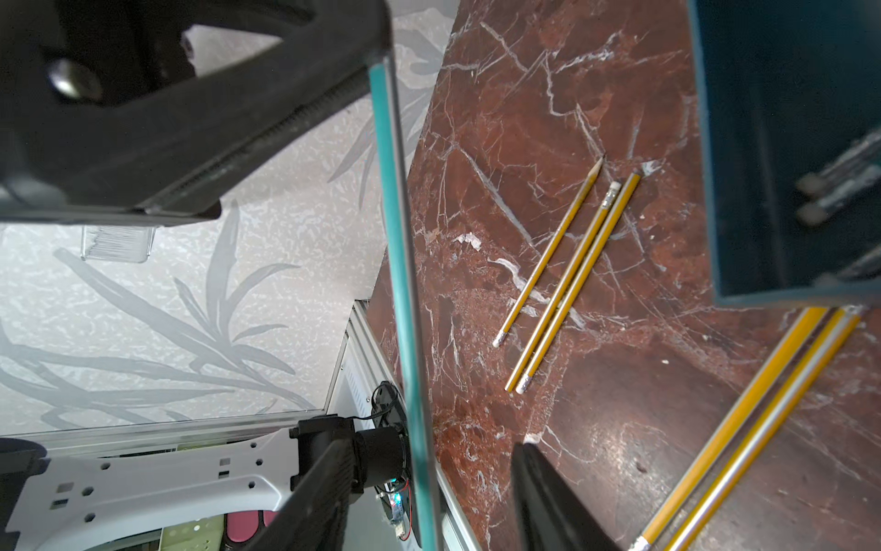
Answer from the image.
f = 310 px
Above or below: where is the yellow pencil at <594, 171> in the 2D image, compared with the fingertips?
In the 2D image, the yellow pencil at <594, 171> is above the fingertips.
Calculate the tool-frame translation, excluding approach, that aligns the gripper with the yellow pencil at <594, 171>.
You'd move 12.9 cm right and 4.8 cm up.
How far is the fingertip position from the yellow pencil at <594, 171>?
Looks like 23.8 cm.
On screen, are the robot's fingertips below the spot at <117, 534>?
No.
